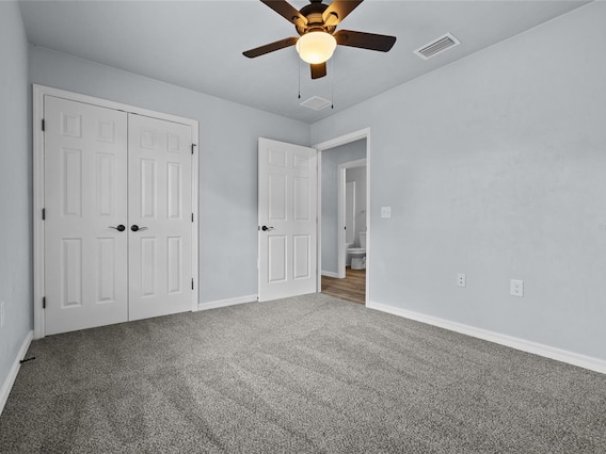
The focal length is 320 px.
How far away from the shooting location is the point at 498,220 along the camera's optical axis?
8.85 ft

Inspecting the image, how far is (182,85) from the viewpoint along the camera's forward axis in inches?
135

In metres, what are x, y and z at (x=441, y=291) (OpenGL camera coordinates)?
(1.34, -0.63, -3.09)

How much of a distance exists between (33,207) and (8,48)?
1.29 meters

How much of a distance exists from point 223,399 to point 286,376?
435 mm

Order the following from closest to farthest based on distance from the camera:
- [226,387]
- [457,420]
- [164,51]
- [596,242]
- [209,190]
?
[457,420] < [226,387] < [596,242] < [164,51] < [209,190]

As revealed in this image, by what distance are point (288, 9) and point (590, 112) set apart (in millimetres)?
2180

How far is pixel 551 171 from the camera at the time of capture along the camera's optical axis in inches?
95.3

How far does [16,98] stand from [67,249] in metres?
1.29

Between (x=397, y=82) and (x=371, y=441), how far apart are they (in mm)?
3247

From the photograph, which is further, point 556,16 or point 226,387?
point 556,16

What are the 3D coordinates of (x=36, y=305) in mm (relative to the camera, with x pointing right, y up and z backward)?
(-2276, -670, -2640)

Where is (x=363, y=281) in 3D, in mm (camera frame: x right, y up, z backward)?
(1027, -940, -5421)

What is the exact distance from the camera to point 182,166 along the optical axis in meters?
3.44

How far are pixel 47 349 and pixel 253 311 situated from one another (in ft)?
5.95

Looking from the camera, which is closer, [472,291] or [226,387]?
[226,387]

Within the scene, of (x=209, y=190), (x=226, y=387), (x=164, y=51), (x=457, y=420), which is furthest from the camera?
(x=209, y=190)

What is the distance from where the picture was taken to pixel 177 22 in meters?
2.36

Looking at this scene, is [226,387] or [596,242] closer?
[226,387]

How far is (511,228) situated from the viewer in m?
2.62

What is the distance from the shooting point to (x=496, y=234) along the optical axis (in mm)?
2711

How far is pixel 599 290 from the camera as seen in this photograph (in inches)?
87.2

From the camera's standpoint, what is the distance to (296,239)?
170 inches
